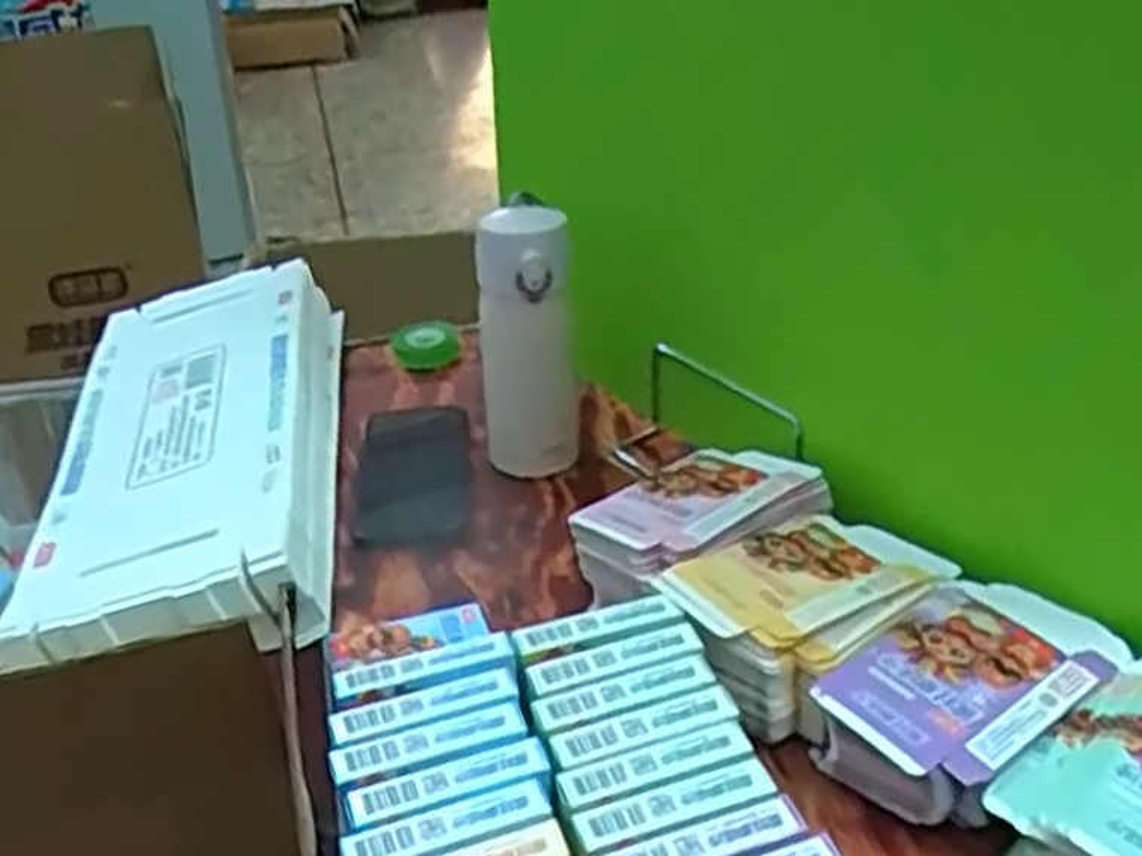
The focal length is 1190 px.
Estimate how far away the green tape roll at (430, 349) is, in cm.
100.4
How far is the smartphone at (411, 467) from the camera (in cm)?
86.4
